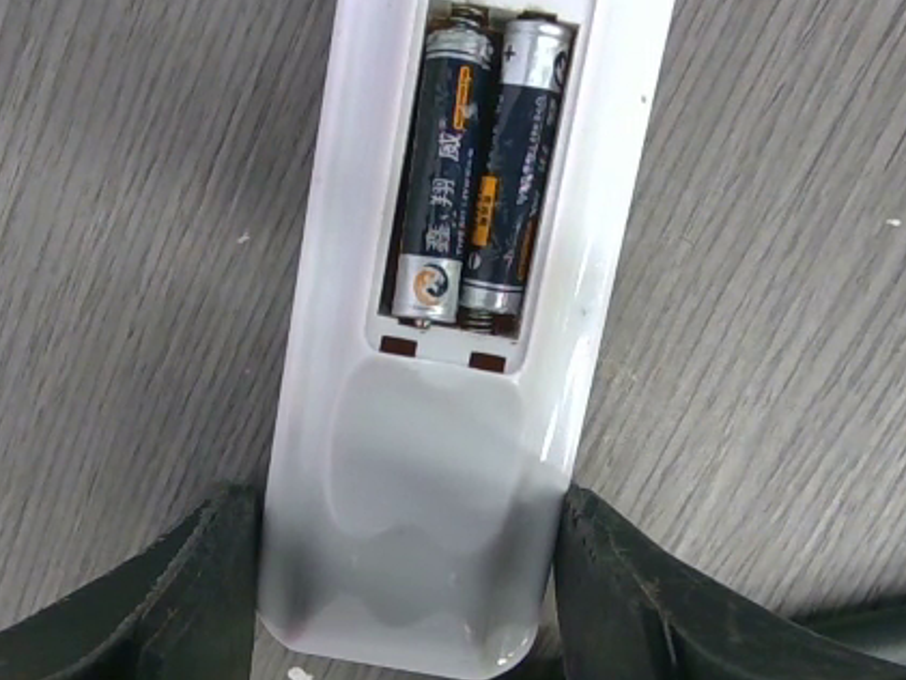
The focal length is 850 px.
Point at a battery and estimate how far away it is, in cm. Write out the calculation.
Pixel: (453, 93)
Edge pixels: (421, 326), (466, 6)
Size in the image = sqrt((466 - 421)^2 + (326 - 6)^2) = 323 px
Physical size: about 4.6 cm
Depth = focal length * physical size / size in the image = 850 * 4.6 / 323 = 12.1 cm
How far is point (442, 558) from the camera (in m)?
0.14
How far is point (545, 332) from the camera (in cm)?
12.8
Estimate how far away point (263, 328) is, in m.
0.15
